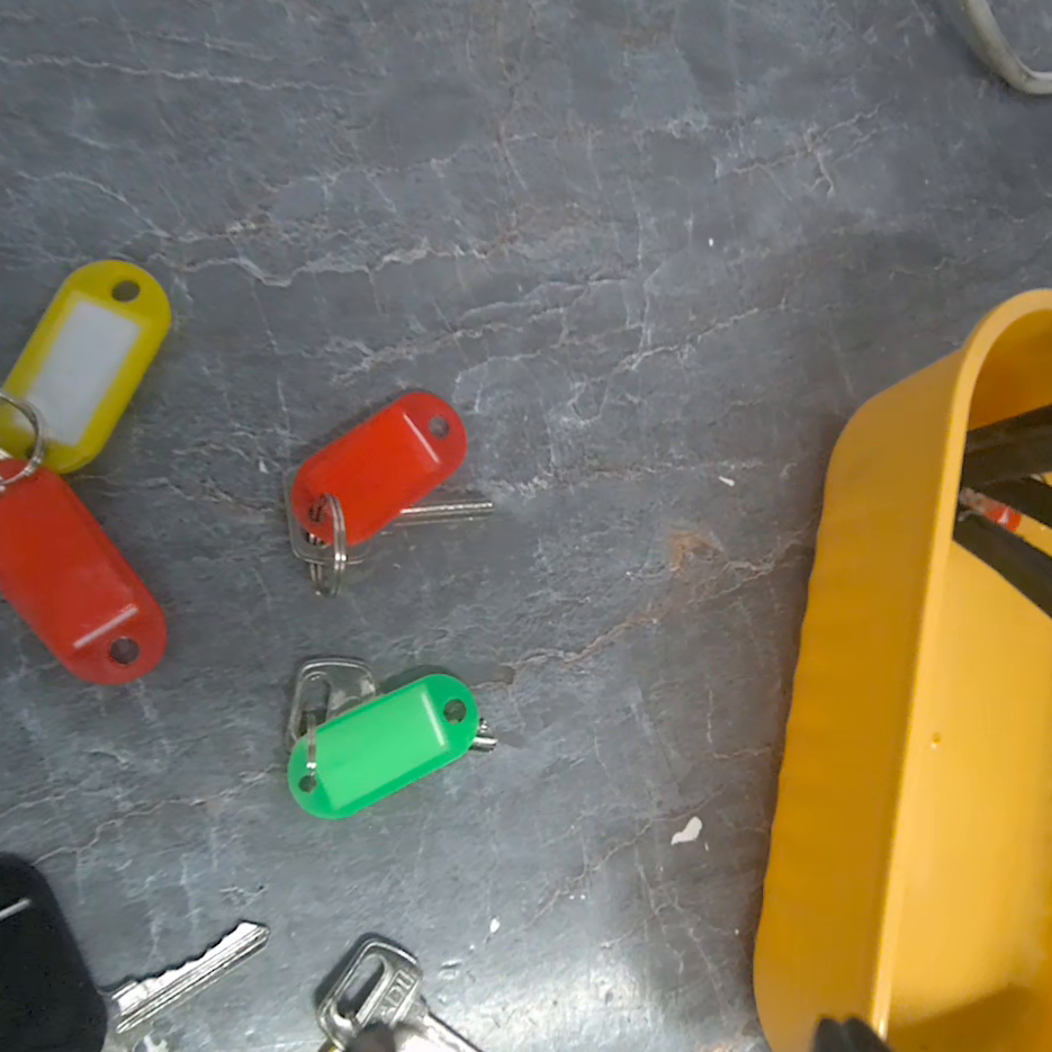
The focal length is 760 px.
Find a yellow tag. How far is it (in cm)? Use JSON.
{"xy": [102, 329], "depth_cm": 16.4}
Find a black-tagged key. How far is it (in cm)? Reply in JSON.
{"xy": [27, 999], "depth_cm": 15.7}
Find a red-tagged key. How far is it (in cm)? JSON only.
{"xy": [35, 540], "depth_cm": 15.6}
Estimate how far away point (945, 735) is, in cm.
28.1
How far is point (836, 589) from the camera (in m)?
0.234
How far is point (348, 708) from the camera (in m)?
0.189
